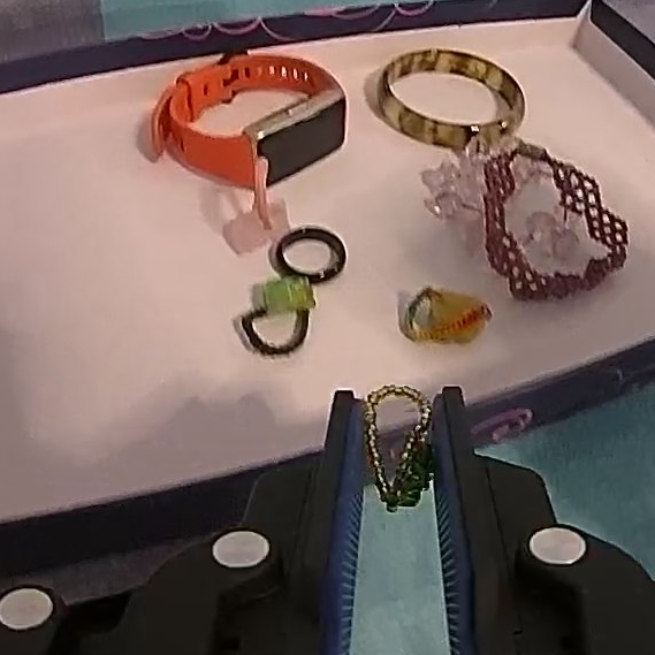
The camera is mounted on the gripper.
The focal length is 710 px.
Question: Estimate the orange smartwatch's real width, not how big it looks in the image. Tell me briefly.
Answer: Close to 7.1 centimeters.

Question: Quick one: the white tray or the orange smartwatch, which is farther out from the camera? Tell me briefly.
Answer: The orange smartwatch is further.

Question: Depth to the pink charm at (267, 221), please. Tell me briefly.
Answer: Looks like 21.8 centimeters.

